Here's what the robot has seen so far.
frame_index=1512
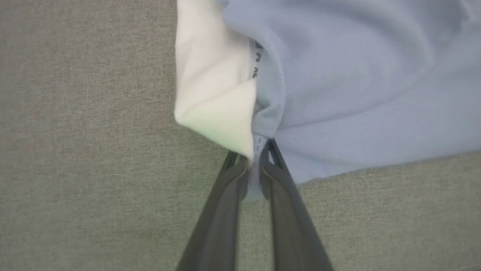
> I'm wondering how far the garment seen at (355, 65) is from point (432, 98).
5.8 cm.
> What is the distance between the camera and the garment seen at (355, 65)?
11.5 cm.
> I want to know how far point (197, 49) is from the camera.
12.0 cm.
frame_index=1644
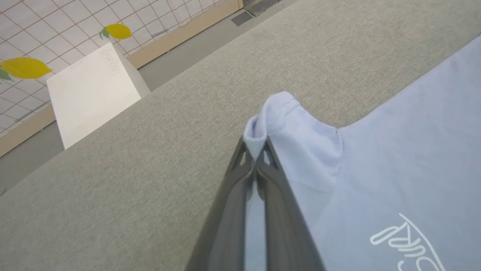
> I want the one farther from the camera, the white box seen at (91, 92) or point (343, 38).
The white box seen at (91, 92).
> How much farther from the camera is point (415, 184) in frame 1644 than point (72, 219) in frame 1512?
2.9 cm.
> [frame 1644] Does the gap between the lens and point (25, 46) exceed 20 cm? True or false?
True.
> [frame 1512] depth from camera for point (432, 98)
12.1 cm.
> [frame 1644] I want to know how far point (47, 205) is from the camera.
20.7 cm.
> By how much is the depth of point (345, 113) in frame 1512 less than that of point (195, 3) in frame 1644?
49.2 cm.
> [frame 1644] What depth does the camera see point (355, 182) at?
16.9 cm.
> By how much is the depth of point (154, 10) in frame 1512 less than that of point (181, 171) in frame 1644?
6.3 cm.
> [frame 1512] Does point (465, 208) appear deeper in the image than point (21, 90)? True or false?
False.
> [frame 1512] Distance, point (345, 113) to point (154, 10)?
14.1 cm.
